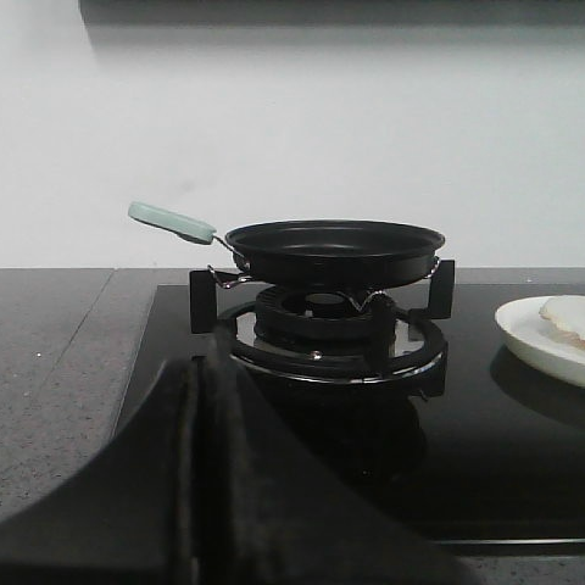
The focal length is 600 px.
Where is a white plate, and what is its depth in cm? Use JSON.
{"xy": [555, 352], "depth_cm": 38.7}
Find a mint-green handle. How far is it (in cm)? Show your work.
Position in the image: (189, 228)
Edge pixels: (128, 208), (213, 236)
Size in the image = sqrt((213 - 128)^2 + (236 - 208)^2) = 89 px
Real size ≈ 6.0 cm
Distance from the camera = focal length * real size / size in the image = 600 * 6.0 / 89 = 40.4 cm
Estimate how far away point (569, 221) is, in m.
0.738
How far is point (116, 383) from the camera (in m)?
0.414
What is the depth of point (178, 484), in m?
0.076
